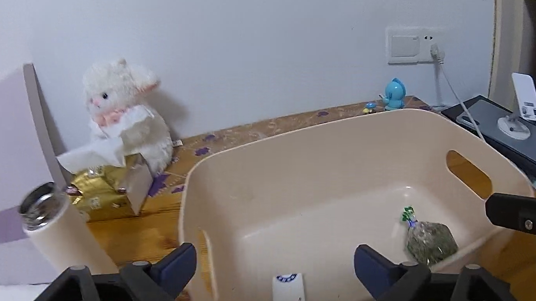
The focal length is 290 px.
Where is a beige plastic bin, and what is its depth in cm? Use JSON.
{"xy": [314, 142], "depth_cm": 32.5}
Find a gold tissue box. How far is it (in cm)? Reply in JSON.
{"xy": [108, 185], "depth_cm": 41.1}
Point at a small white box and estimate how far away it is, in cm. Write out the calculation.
Location: (288, 298)
Endpoints: (272, 300), (305, 298)
Size in the image = √((305 − 272)² + (300 − 298)²) = 33 px
Real size ≈ 3.3 cm
Depth = focal length × real size ÷ size in the image = 290 × 3.3 ÷ 33 = 29.0 cm
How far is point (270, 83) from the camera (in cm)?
59.1
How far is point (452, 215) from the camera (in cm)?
31.1
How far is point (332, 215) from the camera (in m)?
0.365
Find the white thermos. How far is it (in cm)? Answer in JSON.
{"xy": [61, 231], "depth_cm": 22.4}
